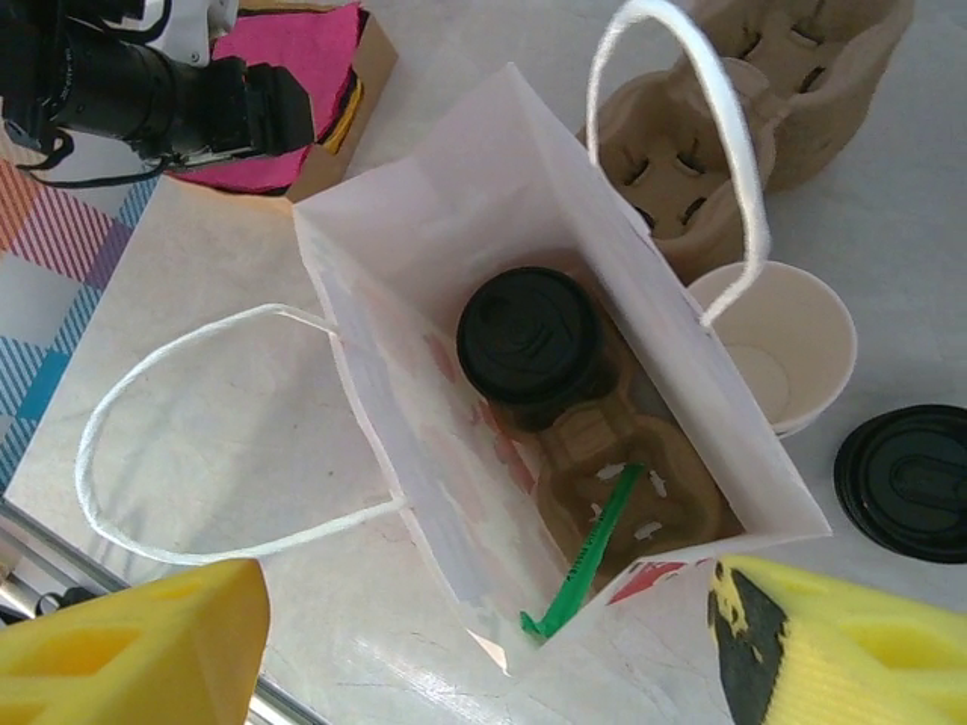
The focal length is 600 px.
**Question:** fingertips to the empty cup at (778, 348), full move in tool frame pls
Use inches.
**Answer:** 7 inches to the right, then 3 inches down, then 10 inches forward

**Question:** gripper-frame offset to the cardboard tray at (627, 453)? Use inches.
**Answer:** 4 inches to the right, then 7 inches down, then 11 inches forward

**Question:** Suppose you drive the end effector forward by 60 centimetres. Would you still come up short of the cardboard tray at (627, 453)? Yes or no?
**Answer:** no

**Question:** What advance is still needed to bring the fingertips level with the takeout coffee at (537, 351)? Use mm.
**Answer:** 242 millimetres

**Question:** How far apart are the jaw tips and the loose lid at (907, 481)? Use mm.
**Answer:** 369 millimetres

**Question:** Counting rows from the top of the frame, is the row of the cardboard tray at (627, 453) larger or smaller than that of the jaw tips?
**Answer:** smaller

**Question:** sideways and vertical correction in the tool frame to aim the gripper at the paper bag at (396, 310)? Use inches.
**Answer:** 2 inches to the left, then 2 inches down

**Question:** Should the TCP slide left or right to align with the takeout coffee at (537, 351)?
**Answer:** right

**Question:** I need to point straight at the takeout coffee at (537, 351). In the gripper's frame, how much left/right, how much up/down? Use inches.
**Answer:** 1 inch to the right, then 3 inches down

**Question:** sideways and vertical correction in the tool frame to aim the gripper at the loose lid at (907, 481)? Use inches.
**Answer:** 10 inches to the right, then 6 inches down

